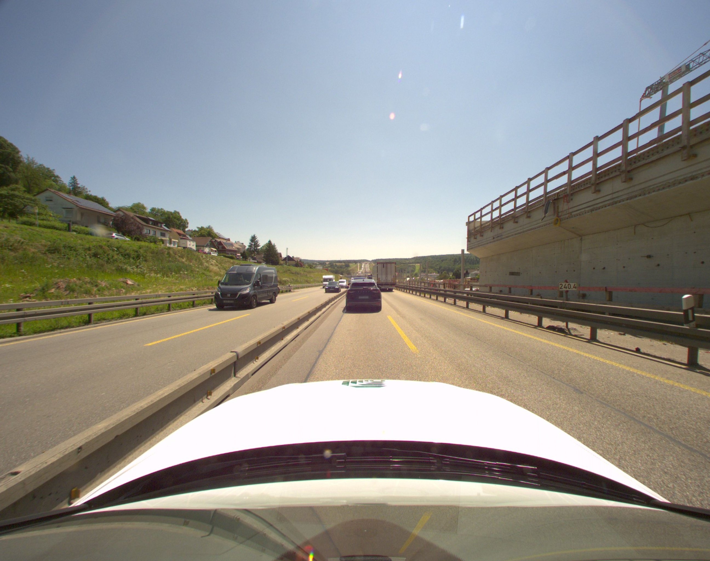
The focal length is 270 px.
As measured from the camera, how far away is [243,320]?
10523 mm

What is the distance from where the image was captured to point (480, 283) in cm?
2181

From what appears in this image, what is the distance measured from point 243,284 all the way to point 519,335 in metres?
13.7

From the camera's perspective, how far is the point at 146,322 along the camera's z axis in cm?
1018

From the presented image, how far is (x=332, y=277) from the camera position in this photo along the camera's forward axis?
58653 mm

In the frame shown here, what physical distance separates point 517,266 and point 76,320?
21257 millimetres

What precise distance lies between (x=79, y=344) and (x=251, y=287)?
334 inches

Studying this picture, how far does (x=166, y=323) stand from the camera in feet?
32.7

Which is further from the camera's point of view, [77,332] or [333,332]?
[77,332]

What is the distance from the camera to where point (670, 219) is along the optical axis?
27.4 ft

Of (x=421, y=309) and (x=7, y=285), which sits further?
(x=7, y=285)

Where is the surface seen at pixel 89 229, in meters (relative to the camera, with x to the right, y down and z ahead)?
(-60.93, -11.10, 59.98)

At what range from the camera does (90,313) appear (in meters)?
9.52

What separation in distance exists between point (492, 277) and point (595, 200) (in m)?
10.6

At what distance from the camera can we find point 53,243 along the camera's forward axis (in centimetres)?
2857

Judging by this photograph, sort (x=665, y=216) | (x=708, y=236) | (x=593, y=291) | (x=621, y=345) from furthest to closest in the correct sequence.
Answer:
(x=593, y=291) > (x=665, y=216) > (x=708, y=236) > (x=621, y=345)

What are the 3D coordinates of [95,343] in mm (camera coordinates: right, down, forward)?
(-6703, 1624, 6731)

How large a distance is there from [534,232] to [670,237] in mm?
5301

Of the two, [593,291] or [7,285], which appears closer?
[593,291]

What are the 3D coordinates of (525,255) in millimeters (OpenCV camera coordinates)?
(9842, -1384, 15807)

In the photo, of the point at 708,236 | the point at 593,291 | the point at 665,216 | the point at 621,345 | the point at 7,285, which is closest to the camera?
the point at 621,345

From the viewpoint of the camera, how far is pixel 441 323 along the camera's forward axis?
9.35 metres

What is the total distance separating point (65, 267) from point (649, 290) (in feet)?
128
